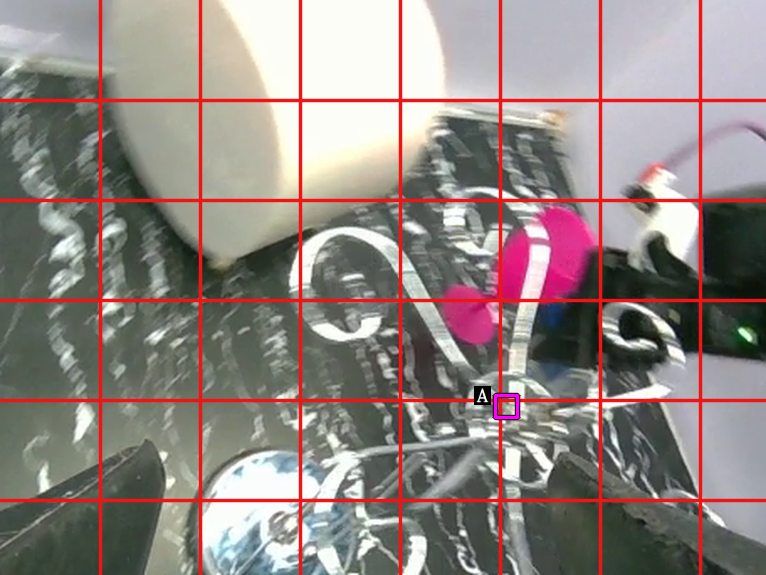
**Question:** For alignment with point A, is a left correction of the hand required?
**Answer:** no

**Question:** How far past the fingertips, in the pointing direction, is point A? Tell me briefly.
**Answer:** Point A lies ahead of the gripper tips, along the gripper axis, by 0.106 meters.

